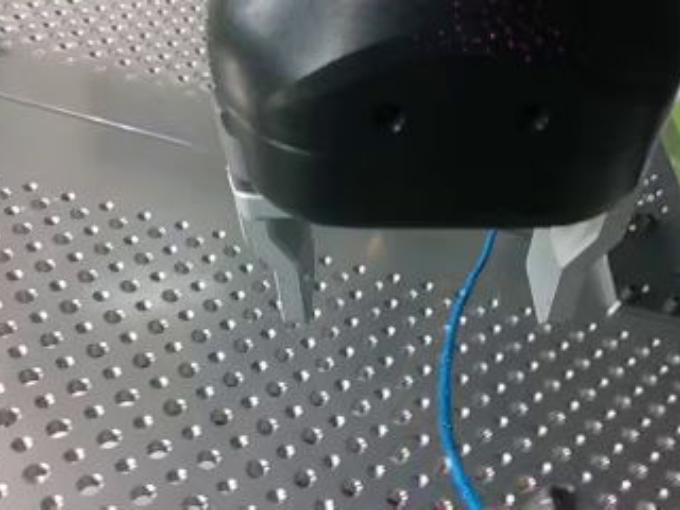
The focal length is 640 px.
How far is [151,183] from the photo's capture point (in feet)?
1.24

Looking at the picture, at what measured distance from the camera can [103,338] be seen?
29.9 cm

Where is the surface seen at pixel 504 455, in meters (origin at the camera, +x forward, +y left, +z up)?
(0.298, -0.078, -0.095)

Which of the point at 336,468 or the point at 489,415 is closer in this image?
the point at 336,468

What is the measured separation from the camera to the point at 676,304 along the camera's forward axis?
38.9 cm

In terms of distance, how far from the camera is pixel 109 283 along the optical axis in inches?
12.65

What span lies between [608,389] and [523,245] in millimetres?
111

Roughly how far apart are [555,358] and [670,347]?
0.08 meters

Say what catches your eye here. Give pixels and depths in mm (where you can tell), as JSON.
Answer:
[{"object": "perforated plate", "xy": [79, 351], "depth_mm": 292}, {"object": "blue cable", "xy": [447, 372]}]

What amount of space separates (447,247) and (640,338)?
4.96 inches

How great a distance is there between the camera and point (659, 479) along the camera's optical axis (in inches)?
12.03

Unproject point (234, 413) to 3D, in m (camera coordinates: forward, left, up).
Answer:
(0.285, 0.046, -0.070)

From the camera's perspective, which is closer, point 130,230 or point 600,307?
point 130,230

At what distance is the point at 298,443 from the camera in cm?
28.1

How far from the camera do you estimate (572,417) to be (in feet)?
1.05

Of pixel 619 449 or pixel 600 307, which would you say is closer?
pixel 619 449

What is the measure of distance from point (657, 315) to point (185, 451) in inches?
11.31

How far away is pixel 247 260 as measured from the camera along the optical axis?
352 millimetres
